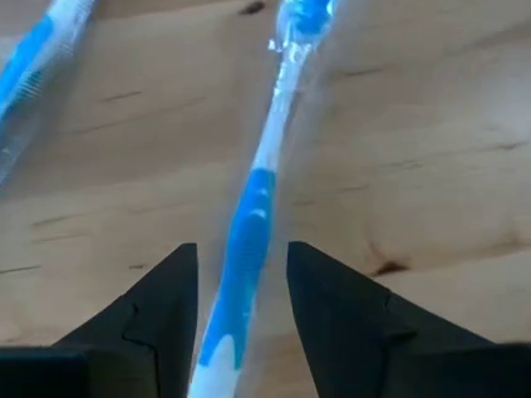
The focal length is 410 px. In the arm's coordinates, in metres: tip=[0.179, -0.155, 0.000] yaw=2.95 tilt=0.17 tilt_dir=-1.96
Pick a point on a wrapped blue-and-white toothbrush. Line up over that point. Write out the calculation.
Wrapped blue-and-white toothbrush: at (265, 176)
Where the gripper would land: (241, 233)
Gap right in the picture ≈ 0.007 m
Gap up in the picture ≈ 0.018 m
Picture right, in the arm's axes = (cos(yaw), sin(yaw)) = (cos(2.95), sin(2.95)) = (-0.982, 0.190)
Picture up, in the arm's axes = (-sin(yaw), cos(yaw)) = (-0.190, -0.982)
Move = gap right × picture right + gap up × picture up = 0.007 × (-0.982, 0.190) + 0.018 × (-0.190, -0.982) = (-0.010, -0.016) m
Goal = tip + move = (0.179, -0.155) + (-0.010, -0.016) = (0.169, -0.171) m
Length of the move = √((-0.010)² + (-0.016)²) = 0.019 m
Lined up already (within 0.02 m)? 0.019 < 0.02, so yes
